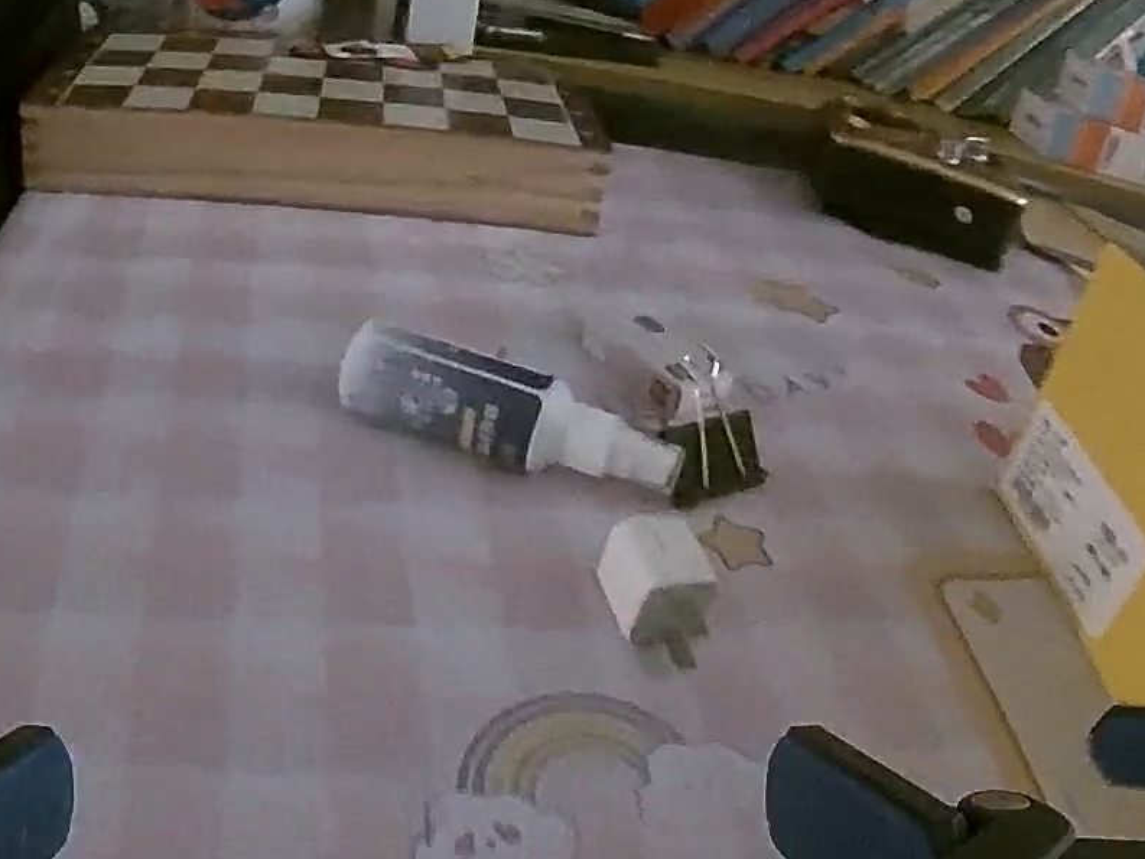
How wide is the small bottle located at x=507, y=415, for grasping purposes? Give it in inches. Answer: 1.3 in
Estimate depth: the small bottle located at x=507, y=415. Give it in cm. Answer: 35.2 cm
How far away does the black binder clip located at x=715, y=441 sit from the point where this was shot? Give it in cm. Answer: 36.9 cm
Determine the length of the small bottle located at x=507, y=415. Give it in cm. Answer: 11.8 cm
